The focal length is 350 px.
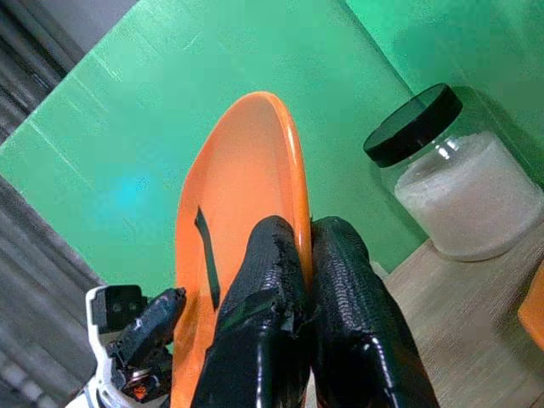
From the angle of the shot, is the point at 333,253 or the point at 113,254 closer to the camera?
the point at 333,253

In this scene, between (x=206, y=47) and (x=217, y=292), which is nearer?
(x=217, y=292)

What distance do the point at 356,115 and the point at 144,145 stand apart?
0.276m

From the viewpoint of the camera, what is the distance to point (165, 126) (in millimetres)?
449

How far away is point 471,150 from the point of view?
1.102ft

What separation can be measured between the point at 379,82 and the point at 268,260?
16.28 inches

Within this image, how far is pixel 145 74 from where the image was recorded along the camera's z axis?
1.458 ft

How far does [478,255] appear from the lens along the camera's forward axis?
347 millimetres

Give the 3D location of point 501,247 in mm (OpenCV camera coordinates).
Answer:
(224, 47, 336)

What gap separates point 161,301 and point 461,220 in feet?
0.947

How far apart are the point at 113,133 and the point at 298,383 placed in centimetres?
46.2

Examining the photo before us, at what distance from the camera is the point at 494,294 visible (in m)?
0.309

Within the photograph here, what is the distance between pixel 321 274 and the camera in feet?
0.235

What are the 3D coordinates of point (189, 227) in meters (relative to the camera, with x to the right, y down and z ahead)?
(-0.066, 0.022, 0.277)

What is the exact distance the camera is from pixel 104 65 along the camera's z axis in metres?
0.446

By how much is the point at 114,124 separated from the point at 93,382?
30.5cm

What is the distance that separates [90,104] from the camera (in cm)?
45.2

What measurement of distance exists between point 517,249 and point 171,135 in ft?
1.337

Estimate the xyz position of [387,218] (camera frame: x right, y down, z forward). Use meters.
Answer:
(0.148, 0.023, 0.444)

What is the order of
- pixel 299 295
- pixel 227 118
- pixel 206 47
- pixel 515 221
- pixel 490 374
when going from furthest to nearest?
pixel 206 47
pixel 515 221
pixel 490 374
pixel 227 118
pixel 299 295

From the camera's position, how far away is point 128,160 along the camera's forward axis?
455 millimetres

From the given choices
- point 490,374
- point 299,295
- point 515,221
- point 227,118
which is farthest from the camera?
point 515,221

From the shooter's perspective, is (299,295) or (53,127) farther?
(53,127)
